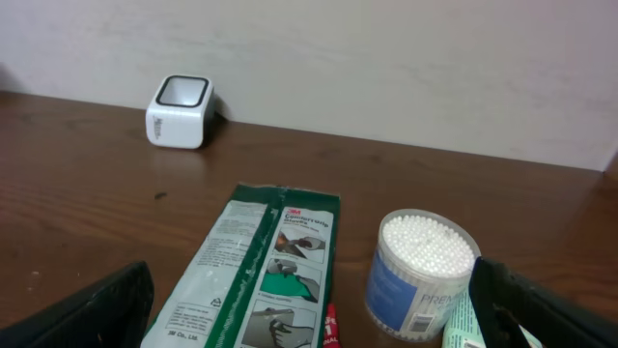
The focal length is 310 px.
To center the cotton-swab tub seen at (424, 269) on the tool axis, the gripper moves 8.7 centimeters right and 8.9 centimeters down.
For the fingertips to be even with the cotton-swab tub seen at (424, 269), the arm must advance 10.9 centimeters.
